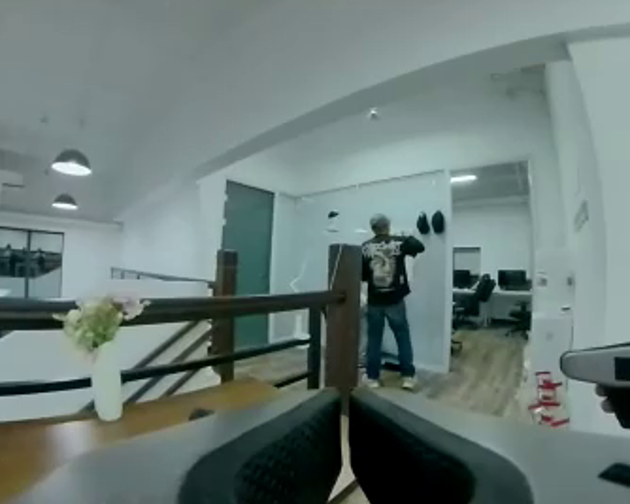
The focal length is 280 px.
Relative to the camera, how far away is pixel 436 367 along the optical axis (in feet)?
9.818

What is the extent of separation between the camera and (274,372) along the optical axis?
307.6cm

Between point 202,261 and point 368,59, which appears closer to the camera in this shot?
point 368,59

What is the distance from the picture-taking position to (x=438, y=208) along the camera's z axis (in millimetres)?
3124

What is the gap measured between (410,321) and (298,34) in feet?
10.362

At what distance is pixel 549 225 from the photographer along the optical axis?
2274mm

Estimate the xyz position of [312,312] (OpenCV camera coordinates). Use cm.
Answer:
(-1.6, 30.4, 141.4)

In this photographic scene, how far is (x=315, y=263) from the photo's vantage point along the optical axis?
4.328 m

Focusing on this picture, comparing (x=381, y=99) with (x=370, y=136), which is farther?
(x=370, y=136)

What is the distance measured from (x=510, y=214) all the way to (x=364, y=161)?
3.285 metres

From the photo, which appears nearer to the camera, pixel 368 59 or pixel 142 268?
pixel 368 59

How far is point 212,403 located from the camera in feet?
2.565

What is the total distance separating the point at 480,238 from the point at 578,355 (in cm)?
589.1

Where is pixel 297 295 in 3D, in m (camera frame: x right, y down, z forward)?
(-0.083, 0.199, 1.296)

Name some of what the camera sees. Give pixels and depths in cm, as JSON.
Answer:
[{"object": "person", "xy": [389, 297], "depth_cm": 269.7}]

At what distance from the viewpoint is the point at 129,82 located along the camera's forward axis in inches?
122.98

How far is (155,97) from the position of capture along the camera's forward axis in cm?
355.5

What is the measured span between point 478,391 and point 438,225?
181.3 centimetres
